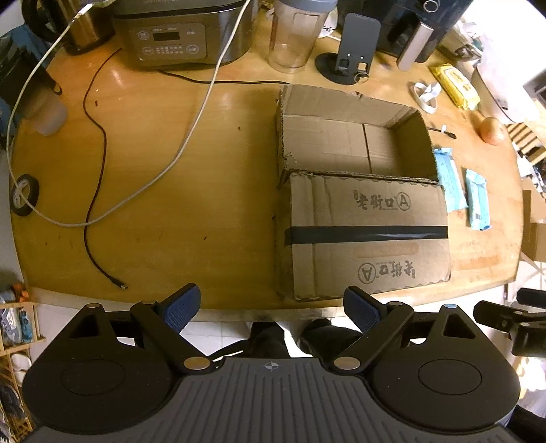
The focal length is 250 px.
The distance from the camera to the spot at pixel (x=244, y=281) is 32 cm.
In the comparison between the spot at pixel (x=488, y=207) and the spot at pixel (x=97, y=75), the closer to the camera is the spot at pixel (x=97, y=75).
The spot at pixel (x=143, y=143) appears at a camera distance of 33 cm.
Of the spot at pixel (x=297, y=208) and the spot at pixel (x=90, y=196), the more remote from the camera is the spot at pixel (x=90, y=196).
